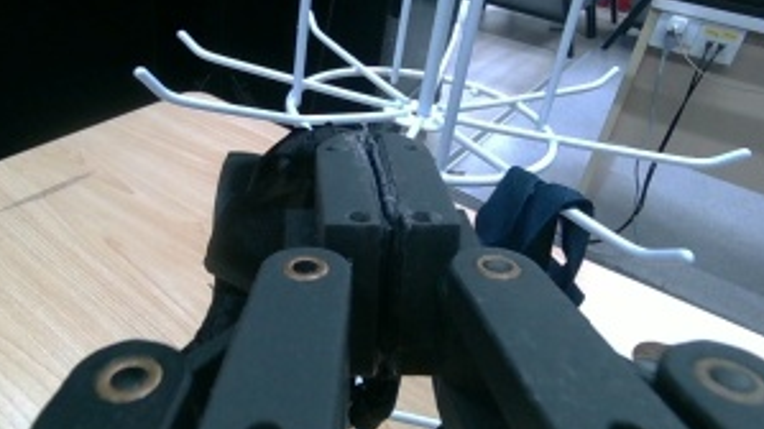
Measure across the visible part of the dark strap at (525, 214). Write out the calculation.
Real size ≈ 2.9 cm
Opposite edges: (493, 193), (583, 252)
Size in pixels = √((583 − 493)² + (252 − 193)²) = 108 px
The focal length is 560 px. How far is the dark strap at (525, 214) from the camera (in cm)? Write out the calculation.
Depth = focal length × real size ÷ size in pixels = 560 × 2.9 ÷ 108 = 15.0 cm
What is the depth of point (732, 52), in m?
1.180
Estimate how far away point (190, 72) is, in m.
1.504
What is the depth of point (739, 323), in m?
1.350
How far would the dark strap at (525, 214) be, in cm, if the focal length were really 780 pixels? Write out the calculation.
Depth = focal length × real size ÷ size in pixels = 780 × 2.9 ÷ 108 = 20.9 cm
